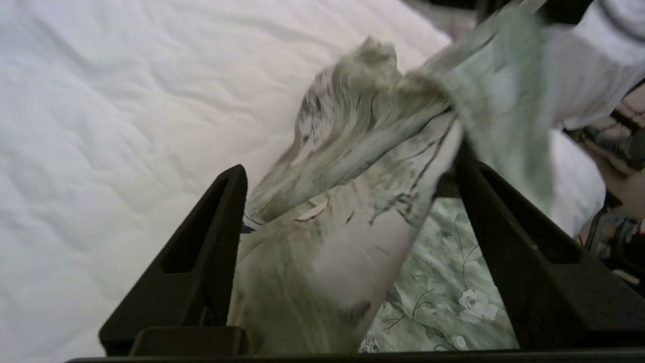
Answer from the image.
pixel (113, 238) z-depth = 335 mm.
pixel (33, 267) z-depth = 309 mm.
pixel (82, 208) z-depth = 341 mm.
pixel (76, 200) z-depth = 343 mm.
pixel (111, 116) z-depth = 393 mm.
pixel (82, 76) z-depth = 410 mm.
